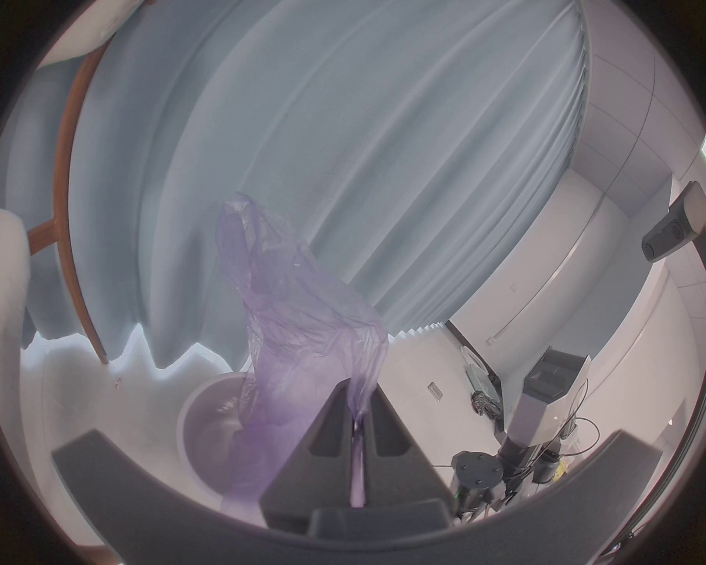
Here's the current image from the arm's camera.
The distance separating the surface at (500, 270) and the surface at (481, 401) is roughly 152.6 centimetres.
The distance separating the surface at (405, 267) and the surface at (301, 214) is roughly 39.7 centimetres.
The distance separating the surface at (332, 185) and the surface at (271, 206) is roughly 10.5 centimetres.
